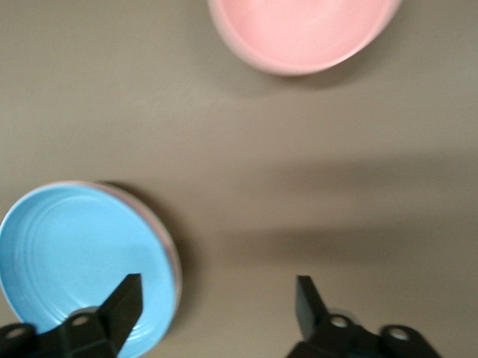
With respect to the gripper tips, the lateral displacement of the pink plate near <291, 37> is 5.7 centimetres right.
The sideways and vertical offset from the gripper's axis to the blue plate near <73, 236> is 17.2 centimetres left and 2.0 centimetres down.
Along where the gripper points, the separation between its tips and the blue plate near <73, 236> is 15.2 centimetres.
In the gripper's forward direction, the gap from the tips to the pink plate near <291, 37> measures 11.5 centimetres.
